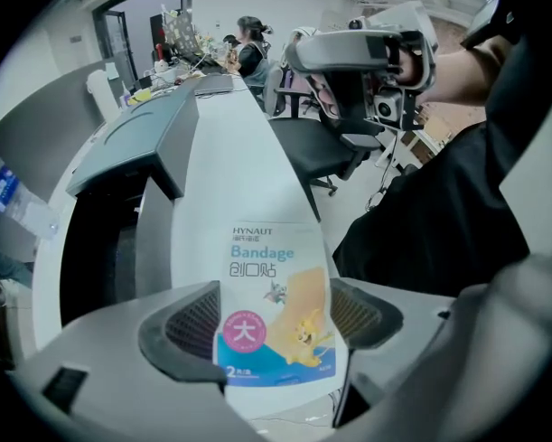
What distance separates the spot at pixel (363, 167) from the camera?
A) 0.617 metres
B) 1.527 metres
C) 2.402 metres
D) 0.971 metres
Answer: B)
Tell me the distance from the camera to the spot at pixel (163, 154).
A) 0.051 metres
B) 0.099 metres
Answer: B)
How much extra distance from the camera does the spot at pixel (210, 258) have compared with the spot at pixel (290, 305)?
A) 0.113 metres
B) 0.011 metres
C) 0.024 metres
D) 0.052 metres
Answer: C)
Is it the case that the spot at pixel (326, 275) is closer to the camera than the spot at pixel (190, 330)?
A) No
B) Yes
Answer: A)
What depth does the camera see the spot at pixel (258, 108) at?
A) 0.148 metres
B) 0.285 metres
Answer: B)
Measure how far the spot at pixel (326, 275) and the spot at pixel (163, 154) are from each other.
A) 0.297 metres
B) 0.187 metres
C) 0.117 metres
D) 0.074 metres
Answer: B)
